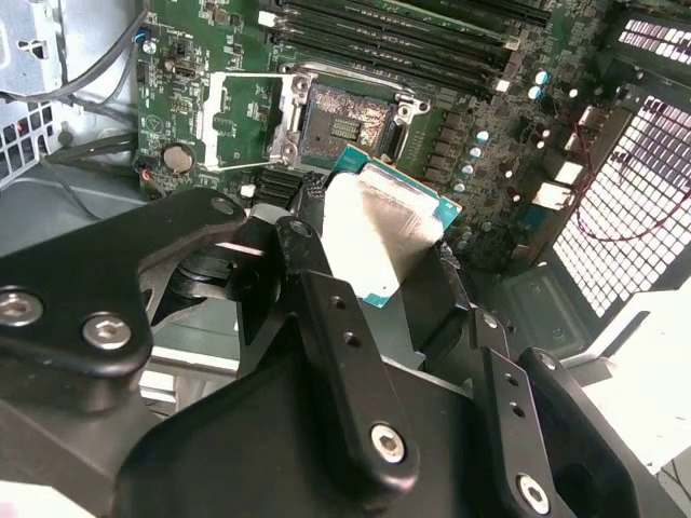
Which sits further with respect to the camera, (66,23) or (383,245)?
(66,23)

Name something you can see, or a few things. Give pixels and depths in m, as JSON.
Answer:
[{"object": "cpu cover", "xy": [243, 121], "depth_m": 0.298}]

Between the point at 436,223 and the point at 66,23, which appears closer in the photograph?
the point at 436,223

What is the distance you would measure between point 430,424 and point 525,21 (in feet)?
0.861

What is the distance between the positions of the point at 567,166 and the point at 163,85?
275 millimetres

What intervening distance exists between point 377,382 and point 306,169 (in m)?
0.262

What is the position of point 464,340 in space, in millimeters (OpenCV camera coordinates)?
(31, 22, 111)

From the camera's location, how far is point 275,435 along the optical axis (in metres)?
0.064

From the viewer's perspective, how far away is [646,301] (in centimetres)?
21.0

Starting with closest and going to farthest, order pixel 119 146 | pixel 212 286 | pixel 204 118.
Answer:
pixel 212 286
pixel 204 118
pixel 119 146

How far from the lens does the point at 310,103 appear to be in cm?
28.5

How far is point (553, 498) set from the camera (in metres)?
0.066

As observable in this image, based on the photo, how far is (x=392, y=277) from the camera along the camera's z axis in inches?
5.81

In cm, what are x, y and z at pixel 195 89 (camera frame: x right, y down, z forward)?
(-9.9, -11.3, 28.6)

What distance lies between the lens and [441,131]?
0.296 metres

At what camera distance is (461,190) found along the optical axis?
1.039ft

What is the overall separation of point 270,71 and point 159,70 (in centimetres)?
7.4

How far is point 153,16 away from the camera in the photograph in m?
0.261
